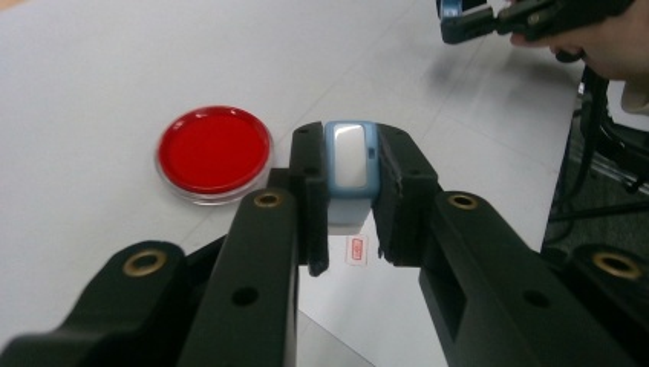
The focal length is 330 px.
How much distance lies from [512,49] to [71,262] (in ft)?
1.433

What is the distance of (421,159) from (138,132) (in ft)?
0.749

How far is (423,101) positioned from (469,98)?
0.155 ft

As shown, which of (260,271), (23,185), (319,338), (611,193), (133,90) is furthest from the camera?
(611,193)

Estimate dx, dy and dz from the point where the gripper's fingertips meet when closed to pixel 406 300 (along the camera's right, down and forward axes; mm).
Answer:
(45, 75, 92)

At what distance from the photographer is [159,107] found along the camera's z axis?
261 millimetres

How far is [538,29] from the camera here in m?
0.248

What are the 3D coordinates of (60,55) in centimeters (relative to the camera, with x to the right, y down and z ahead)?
(-22.5, -10.9, 28.0)

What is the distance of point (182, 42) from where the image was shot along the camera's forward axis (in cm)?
30.7

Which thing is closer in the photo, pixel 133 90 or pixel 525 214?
pixel 525 214

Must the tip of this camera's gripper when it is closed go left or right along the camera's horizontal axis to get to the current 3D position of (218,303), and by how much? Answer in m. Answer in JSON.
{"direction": "left", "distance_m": 0.021}

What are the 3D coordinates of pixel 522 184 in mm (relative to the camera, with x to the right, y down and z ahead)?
(155, 0, 259)

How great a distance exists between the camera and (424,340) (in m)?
0.189

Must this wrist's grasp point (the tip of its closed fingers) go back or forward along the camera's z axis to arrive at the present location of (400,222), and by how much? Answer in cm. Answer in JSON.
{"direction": "back", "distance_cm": 1.8}

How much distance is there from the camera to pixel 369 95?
0.295m

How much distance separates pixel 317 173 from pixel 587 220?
4.394 ft

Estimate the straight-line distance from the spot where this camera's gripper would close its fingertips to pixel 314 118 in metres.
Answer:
0.172

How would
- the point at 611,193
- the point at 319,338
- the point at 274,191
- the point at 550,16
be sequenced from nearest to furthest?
the point at 274,191, the point at 319,338, the point at 550,16, the point at 611,193

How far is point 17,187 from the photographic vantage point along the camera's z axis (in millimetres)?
213

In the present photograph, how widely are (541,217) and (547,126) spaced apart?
10.4 cm

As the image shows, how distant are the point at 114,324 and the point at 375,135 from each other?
0.084 m

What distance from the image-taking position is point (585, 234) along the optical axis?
1.070 meters

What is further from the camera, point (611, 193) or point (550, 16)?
point (611, 193)

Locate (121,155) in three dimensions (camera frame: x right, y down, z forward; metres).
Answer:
(-0.144, -0.020, 0.234)

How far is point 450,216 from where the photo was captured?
0.243ft

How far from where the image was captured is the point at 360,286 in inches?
7.93

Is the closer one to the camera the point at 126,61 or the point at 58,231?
the point at 58,231
